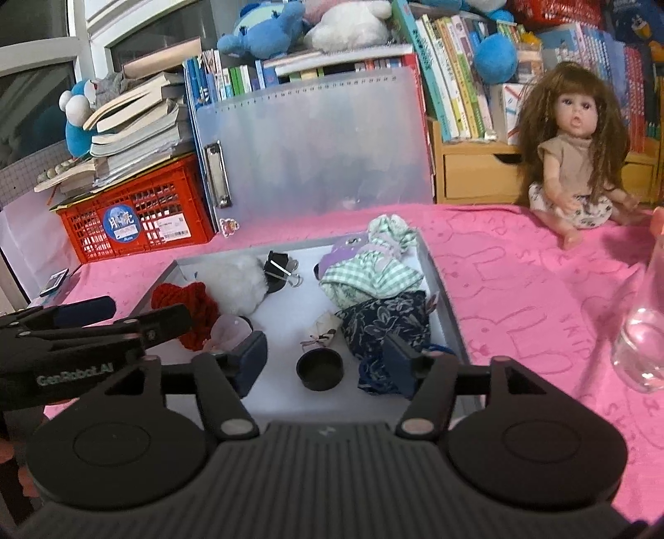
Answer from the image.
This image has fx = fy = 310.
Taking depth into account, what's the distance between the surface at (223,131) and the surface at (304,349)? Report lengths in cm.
33.5 centimetres
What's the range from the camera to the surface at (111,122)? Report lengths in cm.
37.2 centimetres
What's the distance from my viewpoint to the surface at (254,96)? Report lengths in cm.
38.2 centimetres
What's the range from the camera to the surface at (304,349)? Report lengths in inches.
9.4 inches
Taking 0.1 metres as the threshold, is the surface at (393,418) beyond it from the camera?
yes
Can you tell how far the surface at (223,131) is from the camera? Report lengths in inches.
15.8 inches
